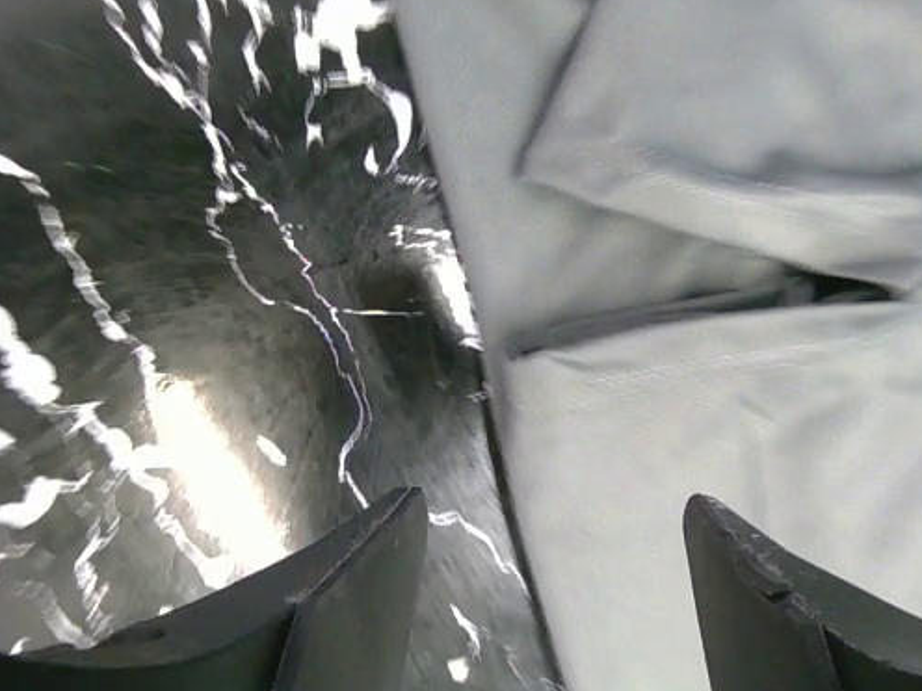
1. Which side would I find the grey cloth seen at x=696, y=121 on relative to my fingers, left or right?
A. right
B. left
A.
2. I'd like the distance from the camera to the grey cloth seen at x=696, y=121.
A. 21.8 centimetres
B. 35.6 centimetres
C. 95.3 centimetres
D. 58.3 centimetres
A.
